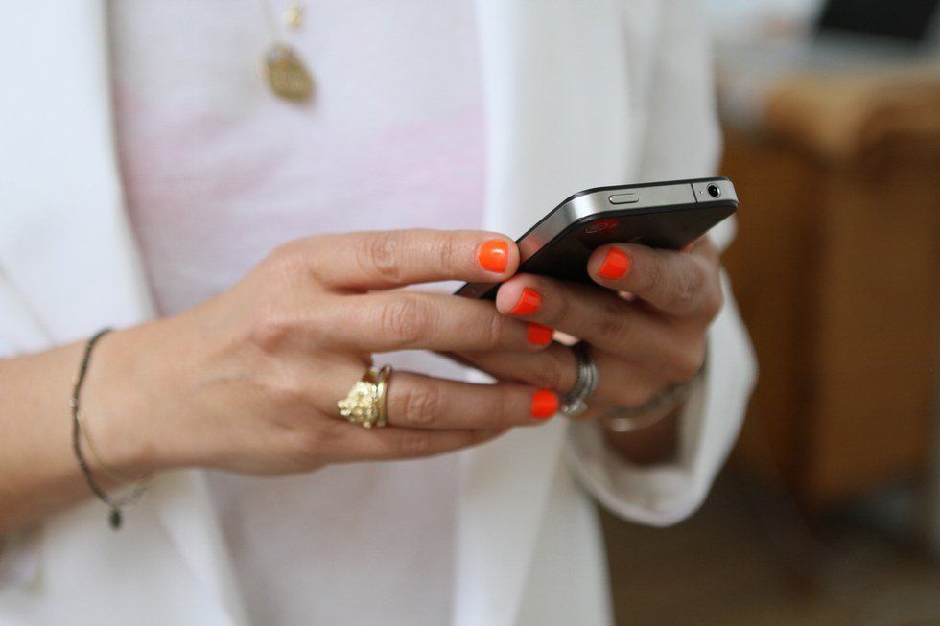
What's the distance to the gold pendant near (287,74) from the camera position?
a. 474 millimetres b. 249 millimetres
a
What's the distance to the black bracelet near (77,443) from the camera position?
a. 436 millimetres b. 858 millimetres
a
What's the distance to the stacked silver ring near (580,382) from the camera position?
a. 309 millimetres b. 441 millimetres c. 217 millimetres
b
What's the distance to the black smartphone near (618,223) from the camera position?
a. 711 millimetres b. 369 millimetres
b
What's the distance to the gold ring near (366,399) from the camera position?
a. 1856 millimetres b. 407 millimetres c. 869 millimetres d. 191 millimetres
b
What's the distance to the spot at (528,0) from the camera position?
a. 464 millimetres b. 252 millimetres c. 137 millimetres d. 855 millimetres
a
